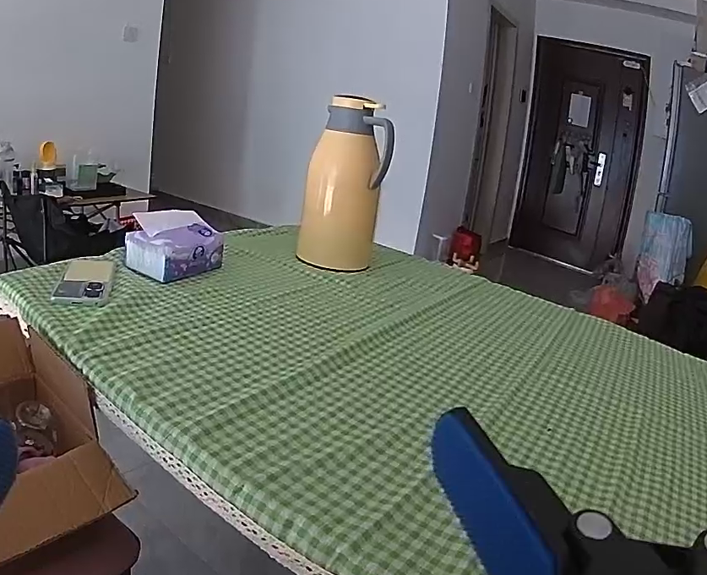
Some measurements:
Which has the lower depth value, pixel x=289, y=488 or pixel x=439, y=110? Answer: pixel x=289, y=488
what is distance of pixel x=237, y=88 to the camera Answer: 389 cm
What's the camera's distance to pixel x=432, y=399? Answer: 57 cm
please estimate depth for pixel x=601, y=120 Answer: 461 cm
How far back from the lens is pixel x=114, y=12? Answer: 246 cm
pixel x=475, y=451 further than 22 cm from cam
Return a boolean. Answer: false
